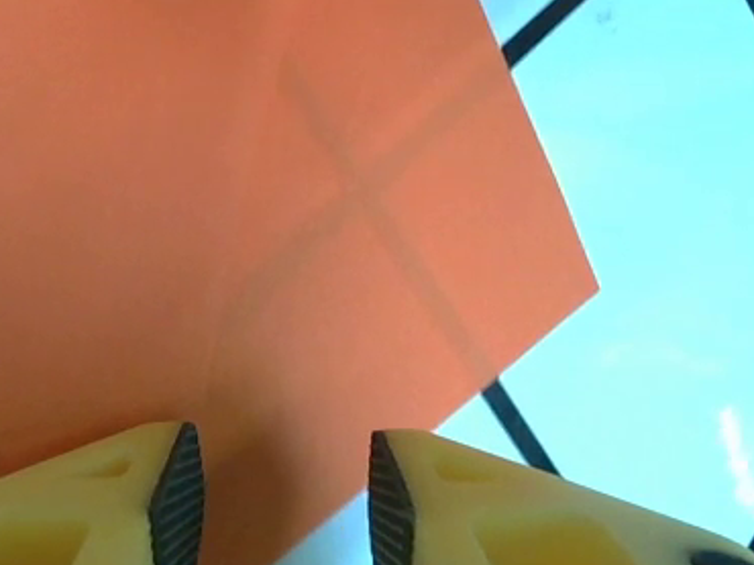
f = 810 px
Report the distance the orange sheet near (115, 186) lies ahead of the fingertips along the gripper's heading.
approximately 0.016 m
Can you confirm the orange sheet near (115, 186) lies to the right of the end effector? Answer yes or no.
no
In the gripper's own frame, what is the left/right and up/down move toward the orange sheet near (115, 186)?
left: 0.020 m and up: 0.028 m
